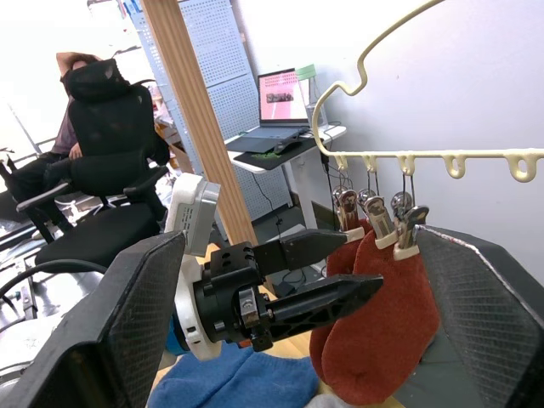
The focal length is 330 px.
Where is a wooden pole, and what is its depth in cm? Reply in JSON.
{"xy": [200, 119], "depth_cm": 50.0}
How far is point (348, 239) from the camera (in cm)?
26.2
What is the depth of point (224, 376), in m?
0.398
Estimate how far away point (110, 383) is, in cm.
6.2
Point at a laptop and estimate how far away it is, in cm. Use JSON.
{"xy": [281, 99], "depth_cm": 140.8}
